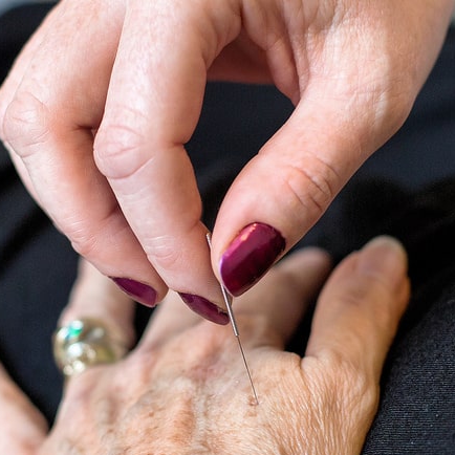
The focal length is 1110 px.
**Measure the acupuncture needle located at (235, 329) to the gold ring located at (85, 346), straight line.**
5.8 cm.

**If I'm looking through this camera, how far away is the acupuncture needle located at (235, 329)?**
25.9 cm.

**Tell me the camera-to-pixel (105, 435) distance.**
26.9 cm.

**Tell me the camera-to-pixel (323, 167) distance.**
23.5 cm.

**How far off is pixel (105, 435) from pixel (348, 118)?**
9.6 cm.

